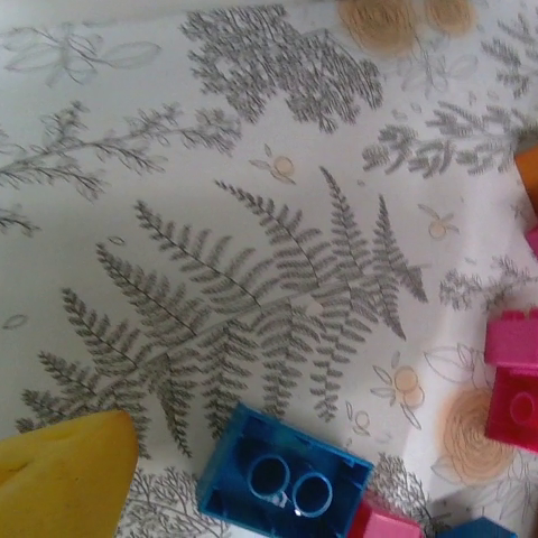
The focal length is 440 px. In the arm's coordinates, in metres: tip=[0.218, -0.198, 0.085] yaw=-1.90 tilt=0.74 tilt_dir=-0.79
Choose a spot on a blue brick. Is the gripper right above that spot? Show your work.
Blue brick: pixel (284, 476)
Where the gripper would land: (265, 400)
Error right in the image: about 0.001 m
Error up in the image: about -0.022 m
Image right, in the arm's axes = (cos(yaw), sin(yaw)) = (cos(-1.90), sin(-1.90)) = (-0.323, -0.946)
Image up, in the arm's axes = (-sin(yaw), cos(yaw)) = (0.946, -0.323)
Move = error right * image right + error up * image up = 0.001 * (-0.323, -0.946) + (-0.022) * (0.946, -0.323) = (-0.021, 0.006) m
Target = tip + move = (0.218, -0.198) + (-0.021, 0.006) = (0.197, -0.192) m
Distance to move = sqrt((-0.021)^2 + 0.006^2) = 0.022 m
Lined up (within 0.02 m)? 0.022 >= 0.02, so no
